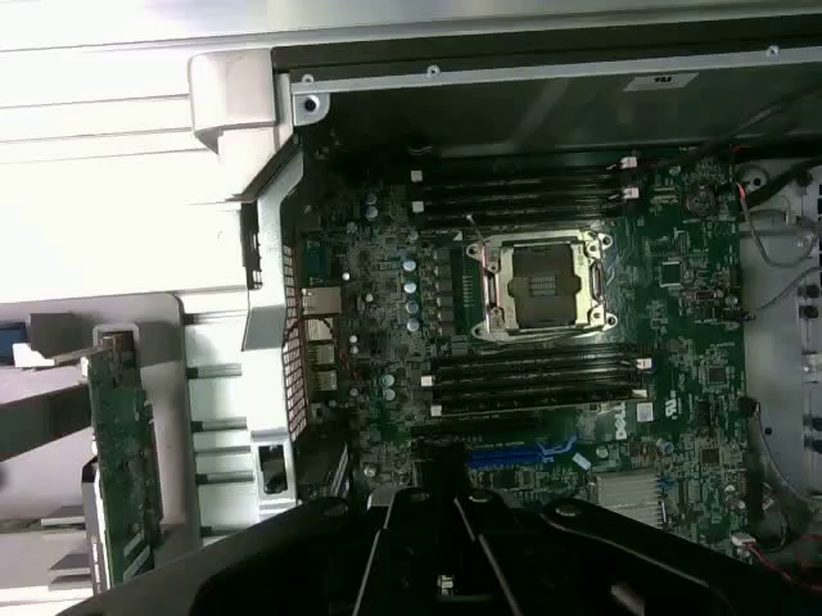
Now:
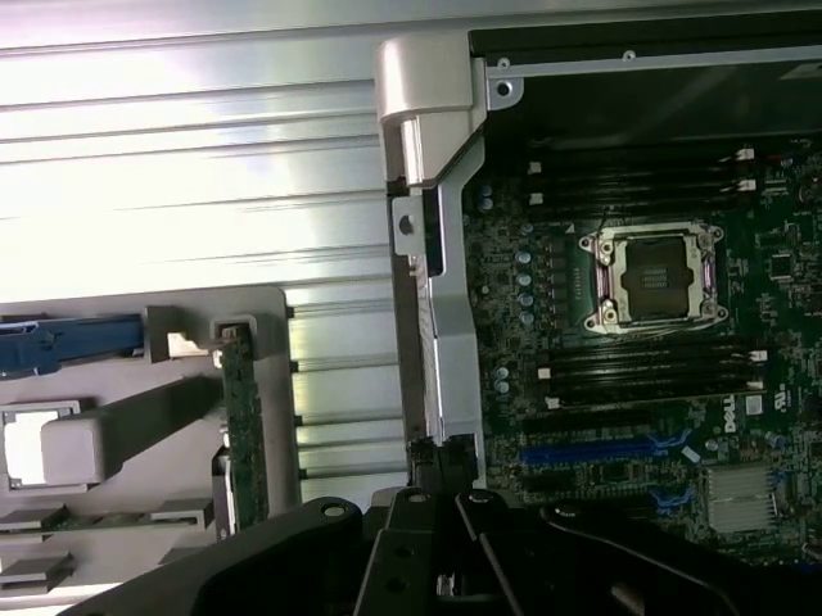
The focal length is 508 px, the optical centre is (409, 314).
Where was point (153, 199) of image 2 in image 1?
[50, 207]
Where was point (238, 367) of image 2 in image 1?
[112, 375]
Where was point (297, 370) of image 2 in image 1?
[195, 376]
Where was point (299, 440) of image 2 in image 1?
[197, 446]
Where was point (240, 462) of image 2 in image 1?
[115, 469]
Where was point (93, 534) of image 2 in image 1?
out of view
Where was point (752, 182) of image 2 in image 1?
[635, 190]
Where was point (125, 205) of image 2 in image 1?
[22, 214]
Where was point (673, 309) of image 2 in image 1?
[561, 317]
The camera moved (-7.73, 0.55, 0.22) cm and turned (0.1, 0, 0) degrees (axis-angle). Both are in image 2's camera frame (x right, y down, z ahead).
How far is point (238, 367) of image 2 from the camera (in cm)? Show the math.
Same point in image 1: (112, 375)
Lens distortion: small
With the camera's turn undone = (112, 375) rotated by (-0.1, 0, 0) degrees = (112, 376)
Shift in x = 112 − 238 = -126 px
Pixels from centre = 112 − 409 = -297 px
Depth = (focal length × move right − pixels from centre × move ahead) / shift = (508 × (-7.73) − (-297) × 0.22) / (-126) = (-3926.84 − (-65.34)) / (-126) = -3861.5 / (-126) = 30.6 cm
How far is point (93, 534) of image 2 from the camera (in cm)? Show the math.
Same point in image 1: out of view, so can't triangulate
Depth by eye ≈ 36.2 cm
